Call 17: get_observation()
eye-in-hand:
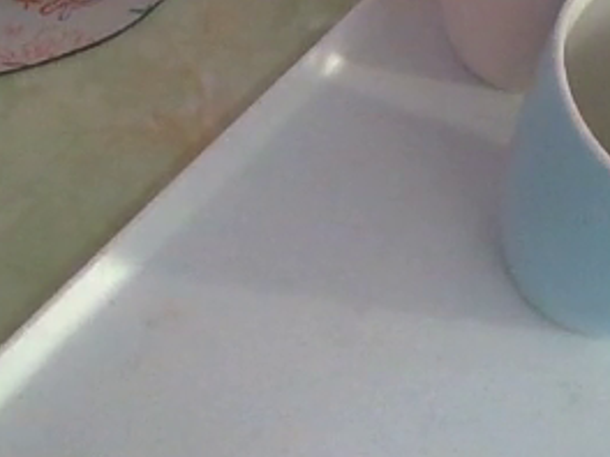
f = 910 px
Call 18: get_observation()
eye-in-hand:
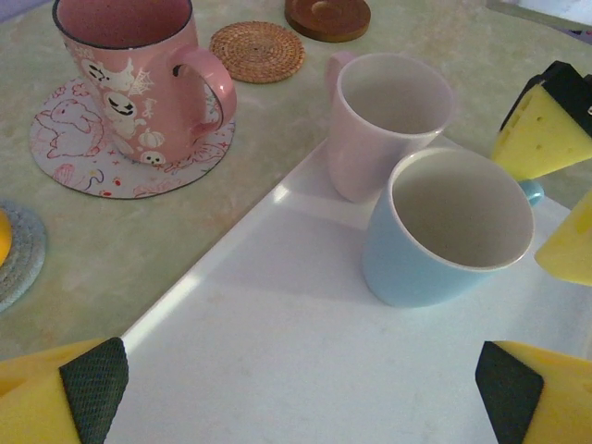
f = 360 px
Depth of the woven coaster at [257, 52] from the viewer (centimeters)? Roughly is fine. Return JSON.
{"estimate_cm": 41}
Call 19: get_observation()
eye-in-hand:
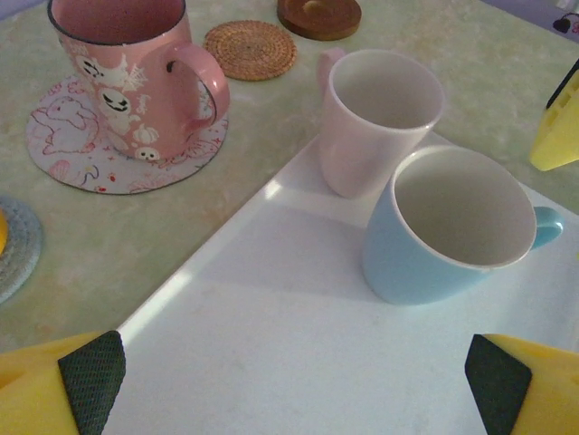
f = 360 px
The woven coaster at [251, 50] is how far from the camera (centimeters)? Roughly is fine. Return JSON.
{"estimate_cm": 41}
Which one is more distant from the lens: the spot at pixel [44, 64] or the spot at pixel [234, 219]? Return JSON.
{"estimate": "spot at pixel [44, 64]"}
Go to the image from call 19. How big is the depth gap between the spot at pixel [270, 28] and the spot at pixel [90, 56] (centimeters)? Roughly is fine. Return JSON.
{"estimate_cm": 21}
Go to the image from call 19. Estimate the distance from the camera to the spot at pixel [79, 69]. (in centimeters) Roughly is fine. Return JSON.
{"estimate_cm": 24}
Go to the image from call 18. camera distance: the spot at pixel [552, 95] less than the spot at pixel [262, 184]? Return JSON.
{"estimate": true}
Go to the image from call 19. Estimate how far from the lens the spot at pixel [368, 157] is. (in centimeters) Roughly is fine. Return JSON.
{"estimate_cm": 25}
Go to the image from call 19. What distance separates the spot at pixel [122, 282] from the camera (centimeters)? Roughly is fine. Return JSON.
{"estimate_cm": 26}
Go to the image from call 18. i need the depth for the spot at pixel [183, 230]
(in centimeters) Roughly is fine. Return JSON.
{"estimate_cm": 29}
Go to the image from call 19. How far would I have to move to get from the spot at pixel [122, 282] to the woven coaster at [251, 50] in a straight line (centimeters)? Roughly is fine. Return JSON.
{"estimate_cm": 29}
